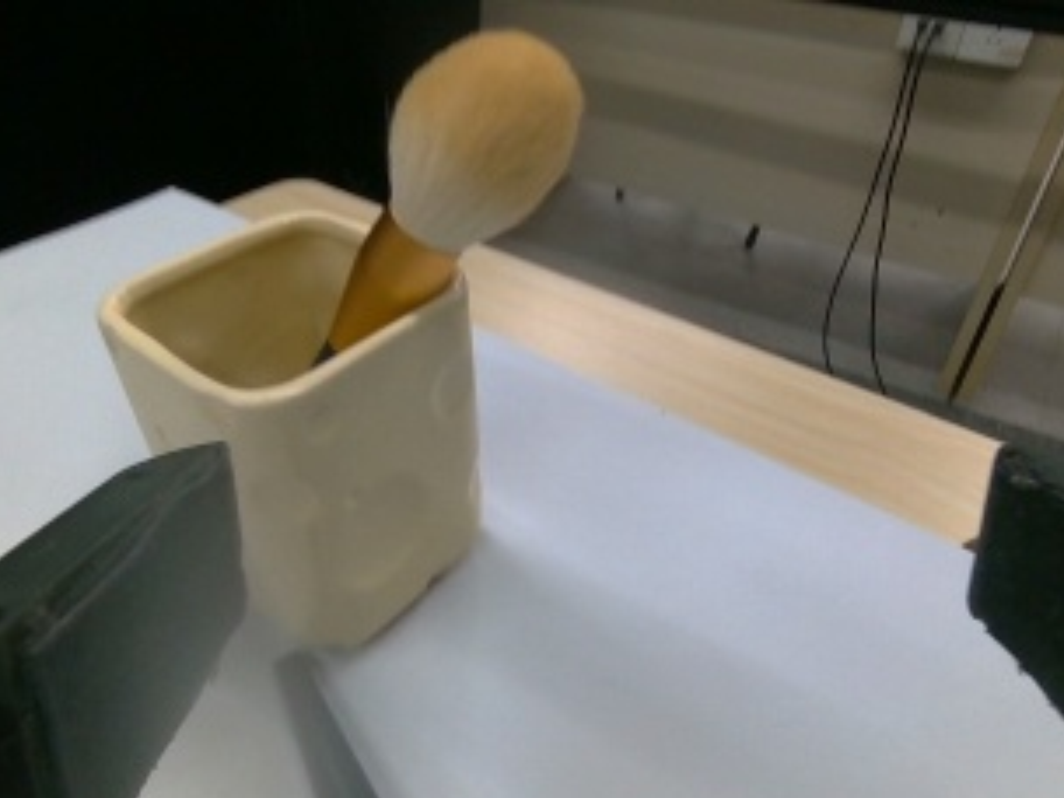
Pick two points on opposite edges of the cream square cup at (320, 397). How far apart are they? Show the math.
True size ~ 12.9 cm
Edge pixels: (248, 232), (412, 603)
Size in the image = sqrt((412 - 248)**2 + (603 - 232)**2) = 406 px
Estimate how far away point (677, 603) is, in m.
0.261
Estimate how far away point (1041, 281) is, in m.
1.210
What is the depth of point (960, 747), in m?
0.221
